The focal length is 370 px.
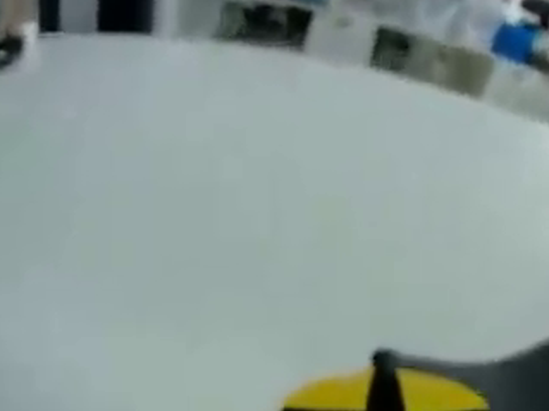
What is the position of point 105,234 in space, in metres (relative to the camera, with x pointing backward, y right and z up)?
(-0.345, -0.175, -0.027)

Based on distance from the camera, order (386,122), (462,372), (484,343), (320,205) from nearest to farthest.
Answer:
(462,372) → (484,343) → (320,205) → (386,122)

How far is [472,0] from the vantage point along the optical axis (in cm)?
183.1

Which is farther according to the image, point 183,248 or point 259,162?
point 259,162

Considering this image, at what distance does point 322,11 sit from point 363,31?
287 mm

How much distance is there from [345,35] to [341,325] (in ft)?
6.955

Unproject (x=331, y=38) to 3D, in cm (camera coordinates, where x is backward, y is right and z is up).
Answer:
(-205.9, 29.5, 101.8)

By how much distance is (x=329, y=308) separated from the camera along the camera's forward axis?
30.0 centimetres

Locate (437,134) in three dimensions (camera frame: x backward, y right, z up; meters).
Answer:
(-0.621, 0.297, 0.135)

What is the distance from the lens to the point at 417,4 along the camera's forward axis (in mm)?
1870

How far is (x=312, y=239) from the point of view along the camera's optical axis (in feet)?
1.201

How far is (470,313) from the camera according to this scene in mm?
298

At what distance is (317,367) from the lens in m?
0.255

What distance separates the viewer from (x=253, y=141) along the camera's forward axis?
51.3 cm

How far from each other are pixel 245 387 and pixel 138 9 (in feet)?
7.635

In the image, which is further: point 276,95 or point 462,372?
point 276,95

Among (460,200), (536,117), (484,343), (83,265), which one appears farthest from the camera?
(536,117)

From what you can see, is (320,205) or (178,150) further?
(178,150)

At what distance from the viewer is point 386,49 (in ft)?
14.237

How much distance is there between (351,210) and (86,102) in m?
0.507

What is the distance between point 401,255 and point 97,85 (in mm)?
647

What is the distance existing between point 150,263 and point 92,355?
0.339 ft

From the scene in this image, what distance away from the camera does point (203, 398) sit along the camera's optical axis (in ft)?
0.752
